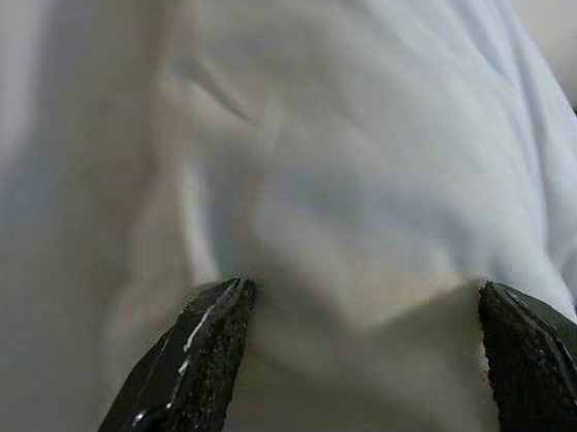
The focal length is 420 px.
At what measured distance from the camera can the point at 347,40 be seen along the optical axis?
13.1 cm

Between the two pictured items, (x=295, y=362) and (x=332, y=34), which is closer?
(x=295, y=362)

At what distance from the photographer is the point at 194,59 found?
131 mm

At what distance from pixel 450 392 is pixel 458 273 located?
30mm

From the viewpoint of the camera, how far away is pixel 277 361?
108 mm

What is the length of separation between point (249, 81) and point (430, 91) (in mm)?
55

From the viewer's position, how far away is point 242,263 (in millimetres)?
114

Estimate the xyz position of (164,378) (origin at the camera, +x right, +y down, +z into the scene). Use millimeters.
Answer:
(-21, 28, 72)

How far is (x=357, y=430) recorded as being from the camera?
0.105 meters

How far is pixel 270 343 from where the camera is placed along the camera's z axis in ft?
0.358

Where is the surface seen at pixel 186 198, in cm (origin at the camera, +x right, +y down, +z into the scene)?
(-2.8, -0.5, 11.9)

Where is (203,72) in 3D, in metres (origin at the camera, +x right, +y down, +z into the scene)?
(-0.026, -0.044, 0.130)

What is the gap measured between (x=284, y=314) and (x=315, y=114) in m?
0.056

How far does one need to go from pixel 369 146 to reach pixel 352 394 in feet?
0.215

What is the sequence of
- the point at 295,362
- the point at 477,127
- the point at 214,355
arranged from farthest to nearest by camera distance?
the point at 477,127 → the point at 295,362 → the point at 214,355

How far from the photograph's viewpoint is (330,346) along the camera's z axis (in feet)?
0.341

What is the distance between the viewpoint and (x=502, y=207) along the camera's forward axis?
116mm

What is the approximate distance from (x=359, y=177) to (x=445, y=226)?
2.7 cm

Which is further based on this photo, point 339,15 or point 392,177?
point 339,15

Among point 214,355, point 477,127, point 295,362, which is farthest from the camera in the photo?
point 477,127

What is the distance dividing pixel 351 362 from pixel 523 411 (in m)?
0.038

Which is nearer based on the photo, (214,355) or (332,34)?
(214,355)

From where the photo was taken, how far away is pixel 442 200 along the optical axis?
11.6 cm
